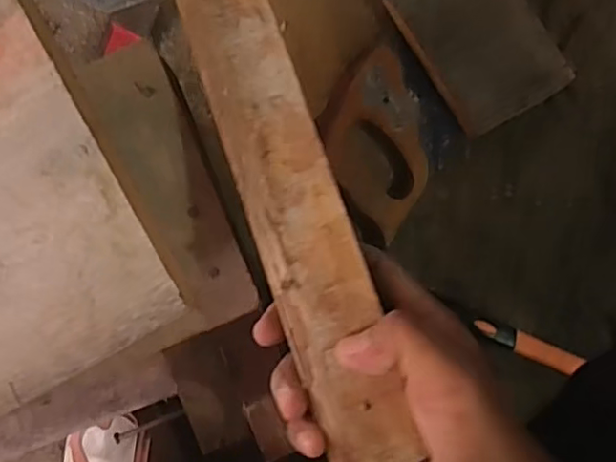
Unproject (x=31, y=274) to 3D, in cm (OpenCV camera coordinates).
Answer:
(-12.0, 1.9, 26.2)

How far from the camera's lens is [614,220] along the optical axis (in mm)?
640

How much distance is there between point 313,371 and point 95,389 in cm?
23.2

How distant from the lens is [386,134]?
0.62 meters

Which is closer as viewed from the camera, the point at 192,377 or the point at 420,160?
the point at 192,377

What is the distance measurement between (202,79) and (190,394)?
0.21m

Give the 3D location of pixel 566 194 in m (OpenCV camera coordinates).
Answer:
(0.274, -0.039, 0.647)

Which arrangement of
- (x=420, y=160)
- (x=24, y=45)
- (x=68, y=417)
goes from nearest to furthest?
1. (x=24, y=45)
2. (x=68, y=417)
3. (x=420, y=160)

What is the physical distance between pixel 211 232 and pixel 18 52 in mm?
151

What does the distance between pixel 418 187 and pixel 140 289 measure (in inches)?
16.30

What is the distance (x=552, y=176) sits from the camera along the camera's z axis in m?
0.65

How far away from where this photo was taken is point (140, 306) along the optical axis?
262mm

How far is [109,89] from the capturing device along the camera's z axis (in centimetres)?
37.6

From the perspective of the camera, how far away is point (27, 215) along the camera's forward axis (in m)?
0.26

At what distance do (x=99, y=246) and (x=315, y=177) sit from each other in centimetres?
11.3

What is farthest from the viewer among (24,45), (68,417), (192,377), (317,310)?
(68,417)

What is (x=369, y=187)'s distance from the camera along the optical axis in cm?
62.2

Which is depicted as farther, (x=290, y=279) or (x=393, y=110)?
(x=393, y=110)

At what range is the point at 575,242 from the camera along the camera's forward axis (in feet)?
2.13

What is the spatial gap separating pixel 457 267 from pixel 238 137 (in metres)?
0.38

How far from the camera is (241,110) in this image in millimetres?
328

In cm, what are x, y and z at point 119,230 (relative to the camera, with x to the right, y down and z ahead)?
(-8.1, 0.0, 26.0)
